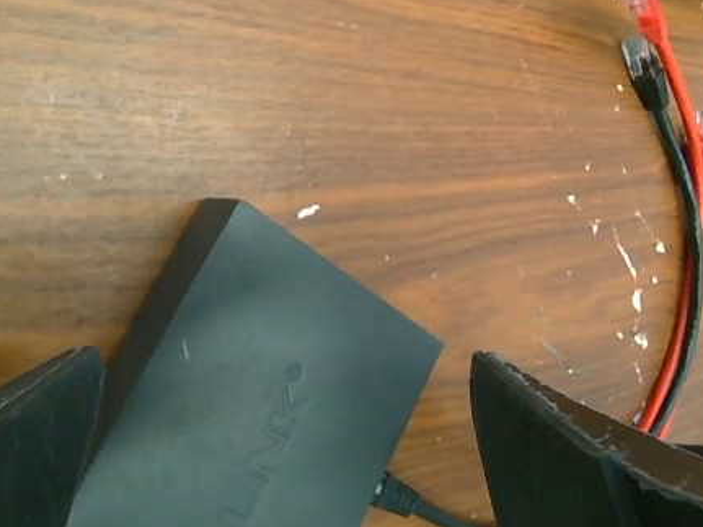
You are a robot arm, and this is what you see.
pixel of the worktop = (113,59)
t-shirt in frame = NO
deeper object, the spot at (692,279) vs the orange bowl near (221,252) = Not found
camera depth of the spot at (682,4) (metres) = 0.359
